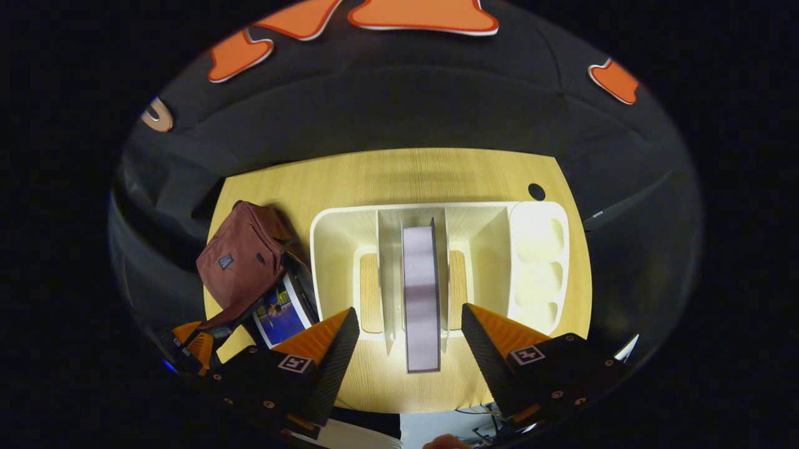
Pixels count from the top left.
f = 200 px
Is the upright book at pixel <421, 294> too wide for a 1 centimetre grip?

Yes.

Is the bookshelf at pixel <330, 231> farther from the camera than the upright book at pixel <421, 294>? Answer farther if so, closer if not.

Farther.

